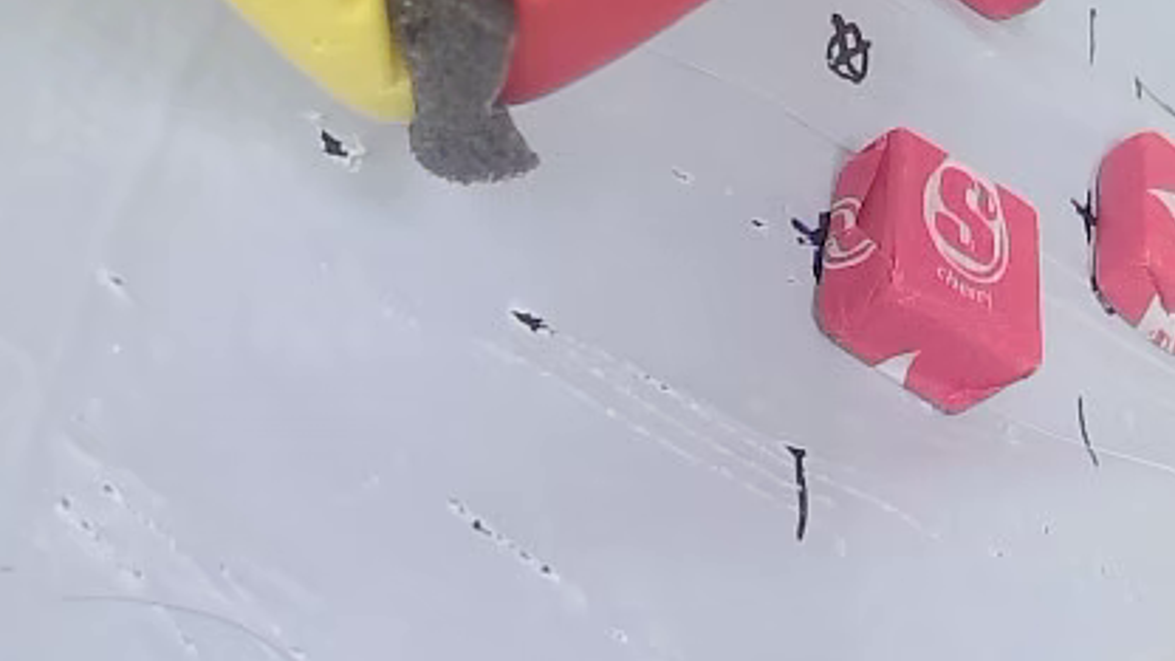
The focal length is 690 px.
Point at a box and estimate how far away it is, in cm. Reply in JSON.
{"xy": [933, 281], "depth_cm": 17.5}
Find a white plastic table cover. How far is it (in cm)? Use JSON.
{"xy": [266, 518], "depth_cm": 12.8}
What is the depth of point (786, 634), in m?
0.164
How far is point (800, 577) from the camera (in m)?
0.169
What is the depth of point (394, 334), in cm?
14.3
